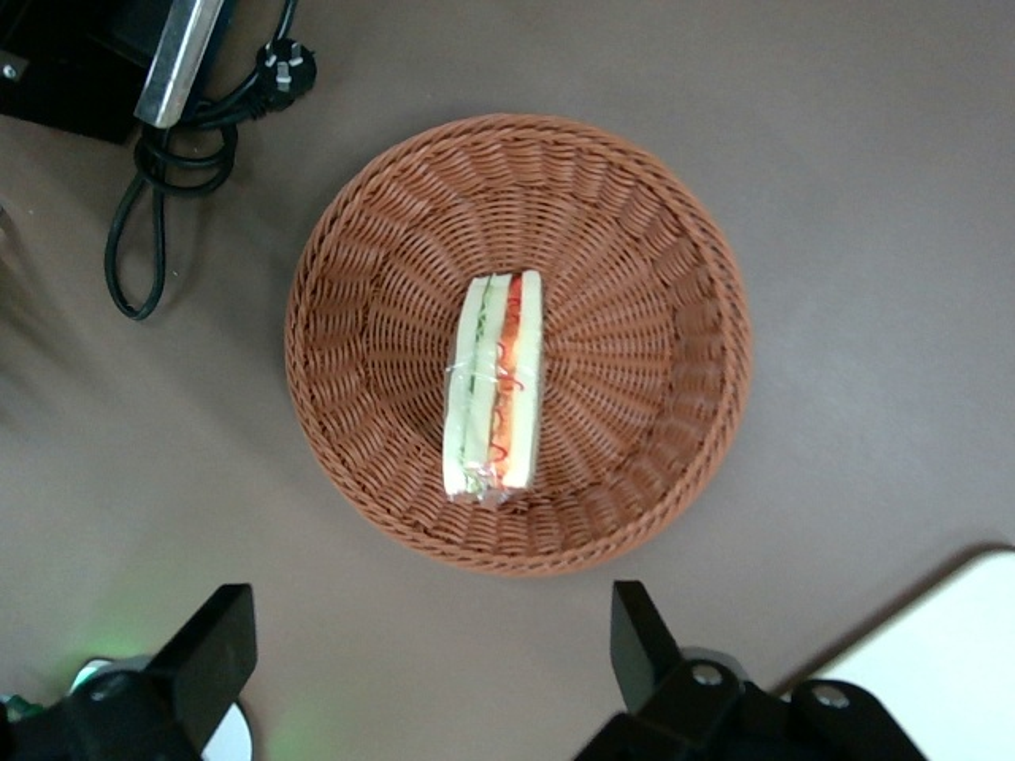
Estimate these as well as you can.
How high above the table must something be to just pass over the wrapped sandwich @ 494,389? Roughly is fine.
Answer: It reaches 13 centimeters.
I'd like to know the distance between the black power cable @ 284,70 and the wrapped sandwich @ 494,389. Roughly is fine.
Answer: Somewhere around 24 centimeters.
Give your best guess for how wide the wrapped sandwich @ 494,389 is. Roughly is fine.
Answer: Around 5 centimeters across.
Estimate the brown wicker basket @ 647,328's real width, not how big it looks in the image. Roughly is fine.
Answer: About 29 centimeters, judging by the image.
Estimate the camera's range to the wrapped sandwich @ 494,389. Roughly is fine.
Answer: 35 centimeters, roughly.
